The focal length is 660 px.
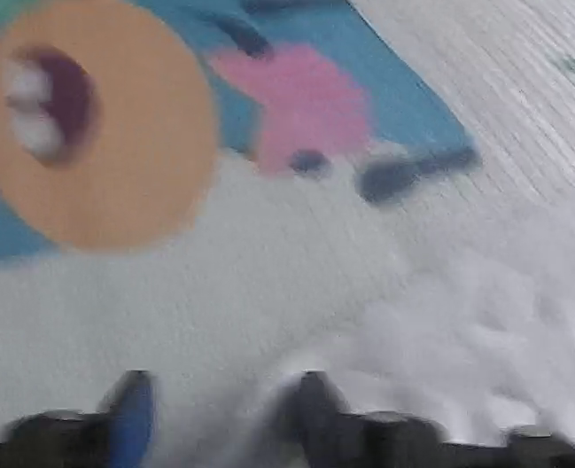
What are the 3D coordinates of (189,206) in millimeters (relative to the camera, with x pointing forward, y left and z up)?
(233, 35, 10)

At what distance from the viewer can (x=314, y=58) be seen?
29.7cm

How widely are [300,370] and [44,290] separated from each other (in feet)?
0.28

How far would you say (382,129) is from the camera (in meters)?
0.27

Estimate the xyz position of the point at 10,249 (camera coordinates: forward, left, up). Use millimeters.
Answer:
(213, 95, -5)

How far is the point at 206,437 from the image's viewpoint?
0.582 feet

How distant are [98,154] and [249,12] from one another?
121 mm

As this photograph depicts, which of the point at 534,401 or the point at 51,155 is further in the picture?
the point at 51,155

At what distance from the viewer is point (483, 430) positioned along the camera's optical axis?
7.32 inches

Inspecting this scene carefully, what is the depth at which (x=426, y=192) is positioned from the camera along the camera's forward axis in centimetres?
24.9

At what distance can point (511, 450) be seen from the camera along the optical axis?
0.312 feet

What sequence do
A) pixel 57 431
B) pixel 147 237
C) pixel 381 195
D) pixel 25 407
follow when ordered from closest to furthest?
pixel 57 431 → pixel 25 407 → pixel 147 237 → pixel 381 195

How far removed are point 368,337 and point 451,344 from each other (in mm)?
28

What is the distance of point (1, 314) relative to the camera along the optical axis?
0.20 m

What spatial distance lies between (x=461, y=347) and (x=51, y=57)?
0.22 m

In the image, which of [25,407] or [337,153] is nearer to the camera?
[25,407]

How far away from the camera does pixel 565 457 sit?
89 mm

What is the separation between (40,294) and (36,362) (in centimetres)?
2.5

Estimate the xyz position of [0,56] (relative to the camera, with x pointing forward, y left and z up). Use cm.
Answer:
(28.2, 13.3, 8.4)

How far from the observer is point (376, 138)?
26.5cm

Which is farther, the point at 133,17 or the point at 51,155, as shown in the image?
the point at 133,17

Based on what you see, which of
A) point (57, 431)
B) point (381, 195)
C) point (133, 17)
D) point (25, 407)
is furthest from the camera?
point (133, 17)

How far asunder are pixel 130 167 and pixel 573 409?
17.8cm
